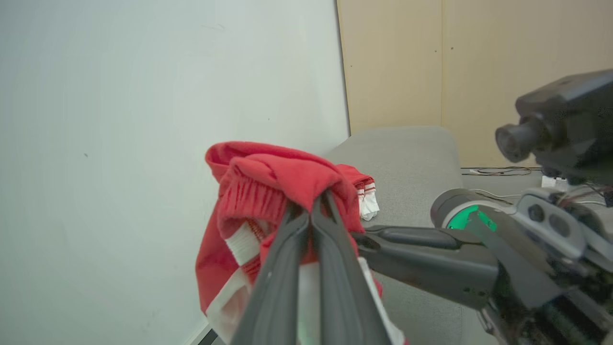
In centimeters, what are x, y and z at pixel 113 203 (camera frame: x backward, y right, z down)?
(-44.2, -38.0, 3.7)

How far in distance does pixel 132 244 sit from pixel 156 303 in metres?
0.155

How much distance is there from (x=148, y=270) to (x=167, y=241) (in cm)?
7.2

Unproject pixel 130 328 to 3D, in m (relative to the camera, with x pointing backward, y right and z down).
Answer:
(-0.472, -0.376, 0.308)

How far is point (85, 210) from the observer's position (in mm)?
404

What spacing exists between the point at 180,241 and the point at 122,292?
15.6cm

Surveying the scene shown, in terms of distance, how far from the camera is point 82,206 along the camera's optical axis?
15.69 inches

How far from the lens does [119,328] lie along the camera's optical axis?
1.479ft

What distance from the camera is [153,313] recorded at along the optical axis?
0.516 meters

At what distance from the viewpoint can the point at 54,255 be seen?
0.366m

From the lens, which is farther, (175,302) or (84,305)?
(175,302)

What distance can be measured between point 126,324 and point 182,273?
0.495 ft

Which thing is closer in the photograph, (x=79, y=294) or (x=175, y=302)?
(x=79, y=294)

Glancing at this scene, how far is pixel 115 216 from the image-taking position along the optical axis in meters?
0.450

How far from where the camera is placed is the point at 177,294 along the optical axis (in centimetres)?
57.3

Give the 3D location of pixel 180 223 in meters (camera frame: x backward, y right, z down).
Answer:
(-0.580, -0.320, 0.098)

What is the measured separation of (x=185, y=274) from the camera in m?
0.598

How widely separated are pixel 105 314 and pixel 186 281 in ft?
0.605

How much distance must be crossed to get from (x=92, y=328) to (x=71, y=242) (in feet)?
0.560

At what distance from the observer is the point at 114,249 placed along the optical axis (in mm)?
448
